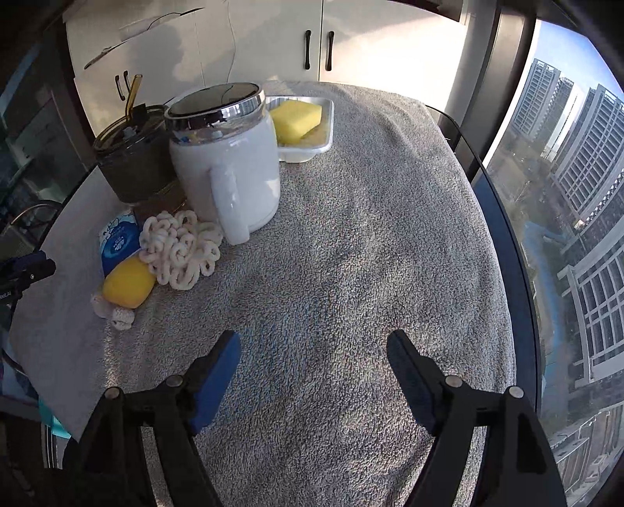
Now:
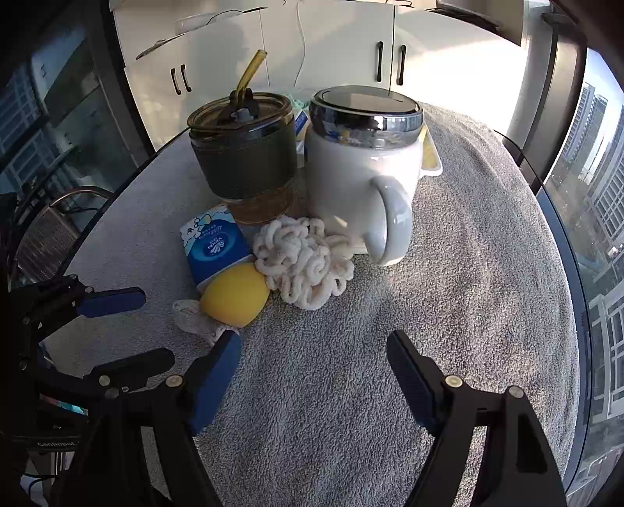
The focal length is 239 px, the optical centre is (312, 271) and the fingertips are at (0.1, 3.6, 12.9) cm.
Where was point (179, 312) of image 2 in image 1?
[94, 301]
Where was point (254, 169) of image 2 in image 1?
[141, 176]
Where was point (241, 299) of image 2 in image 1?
[128, 285]
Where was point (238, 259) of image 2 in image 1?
[132, 253]
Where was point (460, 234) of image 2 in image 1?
[345, 207]
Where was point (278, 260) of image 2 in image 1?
[152, 249]
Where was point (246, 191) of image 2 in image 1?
[139, 195]
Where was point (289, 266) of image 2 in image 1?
[160, 253]
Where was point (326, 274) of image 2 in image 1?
[190, 257]
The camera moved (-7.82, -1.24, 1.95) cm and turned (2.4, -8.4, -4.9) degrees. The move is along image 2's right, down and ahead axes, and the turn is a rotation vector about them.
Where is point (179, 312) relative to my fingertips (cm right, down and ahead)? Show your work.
Match in image 1: (94, 301)
Lens distortion: too large to triangulate
Estimated depth ≈ 15.3 cm
Right of the camera ≈ -9.6 cm
Down from the camera ≈ 3.0 cm
Offset = (right, down, depth) − fingertips = (-9.6, 3.0, 15.3) − (0.1, 3.6, 12.9) = (-9.7, -0.6, 2.4) cm
Between the fingers? no
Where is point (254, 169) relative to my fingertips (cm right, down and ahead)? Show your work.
Match in image 1: (141, 176)
Lens distortion: too large to triangulate
Estimated depth ≈ 16.6 cm
Right of the camera ≈ -4.3 cm
Down from the camera ≈ -7.7 cm
Offset = (right, down, depth) − fingertips = (-4.3, -7.7, 16.6) − (0.1, 3.6, 12.9) = (-4.4, -11.3, 3.7) cm
Between the fingers? no
